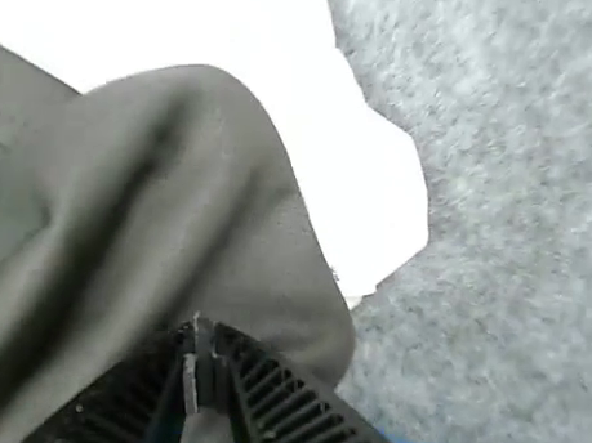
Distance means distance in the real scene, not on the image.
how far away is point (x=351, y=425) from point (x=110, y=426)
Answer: I'd say 39 mm.
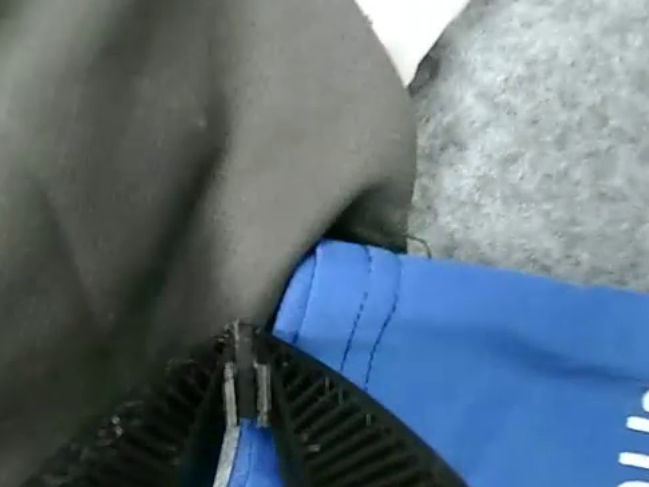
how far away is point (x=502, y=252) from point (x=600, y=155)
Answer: I'd say 29 mm.
